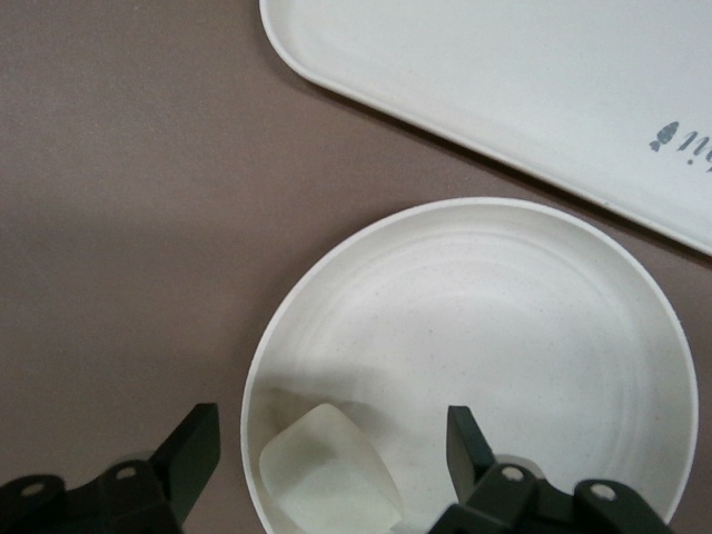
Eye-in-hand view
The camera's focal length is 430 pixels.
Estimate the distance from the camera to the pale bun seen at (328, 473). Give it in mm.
155
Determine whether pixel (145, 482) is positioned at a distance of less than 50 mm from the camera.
No
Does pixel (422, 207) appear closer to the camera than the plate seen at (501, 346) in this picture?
Yes
